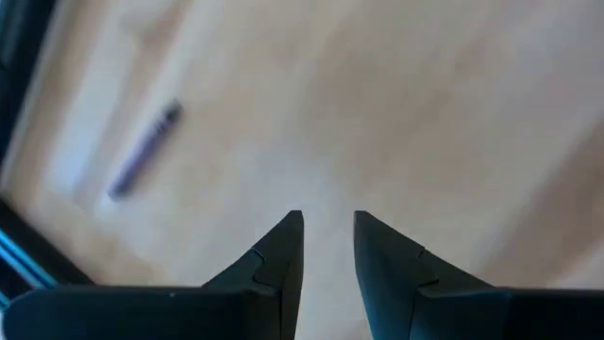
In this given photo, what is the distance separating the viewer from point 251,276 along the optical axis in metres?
0.06

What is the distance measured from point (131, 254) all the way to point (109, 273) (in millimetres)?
33

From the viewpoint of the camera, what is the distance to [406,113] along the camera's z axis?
0.17m

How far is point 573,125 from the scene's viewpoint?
0.15 m

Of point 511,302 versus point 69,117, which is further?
point 69,117

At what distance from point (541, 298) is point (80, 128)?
0.939ft

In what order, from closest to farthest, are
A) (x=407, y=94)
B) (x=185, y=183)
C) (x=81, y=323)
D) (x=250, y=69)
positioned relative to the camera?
1. (x=81, y=323)
2. (x=407, y=94)
3. (x=250, y=69)
4. (x=185, y=183)

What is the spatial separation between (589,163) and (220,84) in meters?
0.21

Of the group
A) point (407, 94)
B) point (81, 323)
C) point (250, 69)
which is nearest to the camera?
point (81, 323)

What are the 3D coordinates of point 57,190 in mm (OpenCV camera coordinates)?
(-203, 17, 255)

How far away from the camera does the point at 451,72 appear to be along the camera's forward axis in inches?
6.39

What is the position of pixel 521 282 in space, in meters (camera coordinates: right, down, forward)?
(0.123, 0.063, 0.171)

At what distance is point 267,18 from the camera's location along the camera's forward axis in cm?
18.4

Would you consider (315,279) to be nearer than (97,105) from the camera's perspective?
Yes

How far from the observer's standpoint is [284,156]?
196 mm

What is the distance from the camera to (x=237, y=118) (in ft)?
0.66

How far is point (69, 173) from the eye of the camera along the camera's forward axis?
248 millimetres

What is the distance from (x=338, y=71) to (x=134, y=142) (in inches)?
6.10

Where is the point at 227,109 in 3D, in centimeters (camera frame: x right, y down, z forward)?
(-4.8, -3.9, 20.1)

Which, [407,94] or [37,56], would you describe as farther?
[37,56]

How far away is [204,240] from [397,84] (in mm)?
166

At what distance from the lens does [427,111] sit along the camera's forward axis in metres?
0.17

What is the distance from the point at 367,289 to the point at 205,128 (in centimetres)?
16.0
